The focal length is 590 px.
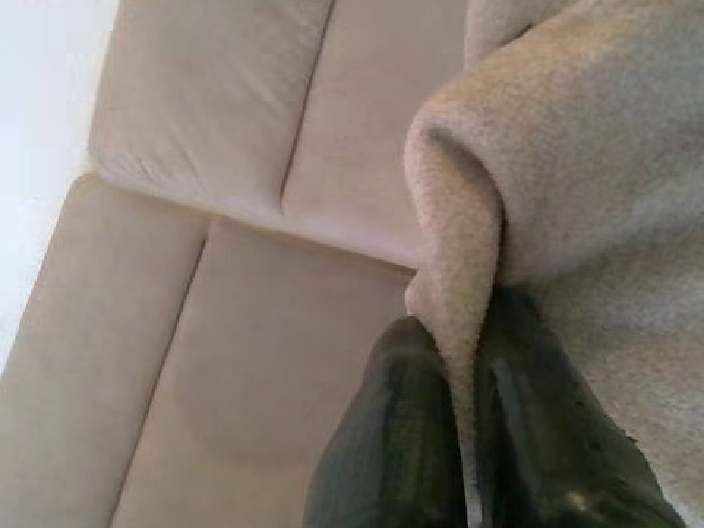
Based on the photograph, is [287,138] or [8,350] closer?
[287,138]

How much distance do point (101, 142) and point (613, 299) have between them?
59.8 centimetres

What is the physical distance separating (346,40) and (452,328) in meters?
0.57

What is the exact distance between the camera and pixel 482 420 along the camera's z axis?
72 millimetres

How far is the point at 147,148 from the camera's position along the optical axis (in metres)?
0.59

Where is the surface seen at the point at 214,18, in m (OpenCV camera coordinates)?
(-0.134, -0.240, 0.585)

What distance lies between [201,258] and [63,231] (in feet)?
0.61

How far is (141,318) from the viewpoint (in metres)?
0.84

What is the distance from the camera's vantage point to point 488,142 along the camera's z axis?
0.07 metres

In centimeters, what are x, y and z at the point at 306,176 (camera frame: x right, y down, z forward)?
(-4.5, -8.8, 60.3)

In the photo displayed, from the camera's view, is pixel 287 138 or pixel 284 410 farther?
pixel 284 410

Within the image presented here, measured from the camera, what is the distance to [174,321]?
854 millimetres

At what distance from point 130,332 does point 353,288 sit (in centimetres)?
32.0

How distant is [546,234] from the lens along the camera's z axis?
0.08 metres

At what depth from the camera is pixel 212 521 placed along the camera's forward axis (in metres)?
0.86

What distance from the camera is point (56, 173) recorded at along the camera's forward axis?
0.86 meters

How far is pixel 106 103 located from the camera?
592 millimetres

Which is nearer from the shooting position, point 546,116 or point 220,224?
point 546,116

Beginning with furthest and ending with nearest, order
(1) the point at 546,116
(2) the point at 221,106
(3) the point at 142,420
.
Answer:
(3) the point at 142,420
(2) the point at 221,106
(1) the point at 546,116

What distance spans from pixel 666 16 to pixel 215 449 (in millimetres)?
880

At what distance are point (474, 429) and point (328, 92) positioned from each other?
56.2 cm

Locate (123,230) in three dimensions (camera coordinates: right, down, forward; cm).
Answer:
(-31.5, -4.6, 83.5)

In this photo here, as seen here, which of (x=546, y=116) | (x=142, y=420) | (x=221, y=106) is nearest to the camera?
(x=546, y=116)
